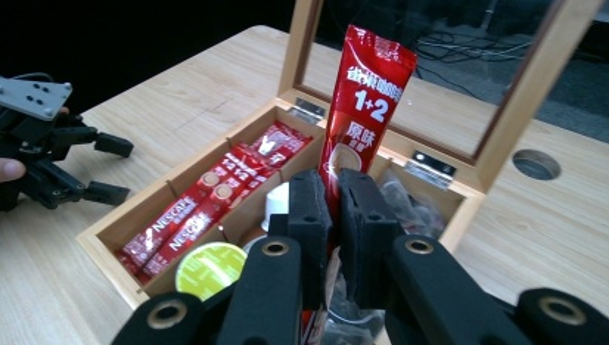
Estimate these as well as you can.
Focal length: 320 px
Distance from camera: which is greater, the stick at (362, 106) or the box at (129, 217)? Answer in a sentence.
From the camera's viewpoint, the farther of the stick at (362, 106) and the box at (129, 217) is the box.

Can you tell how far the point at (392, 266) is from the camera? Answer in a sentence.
The point at (392, 266) sits 0.069 m from the camera.

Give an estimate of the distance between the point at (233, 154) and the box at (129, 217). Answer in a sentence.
The point at (233, 154) and the box at (129, 217) are 0.106 m apart.

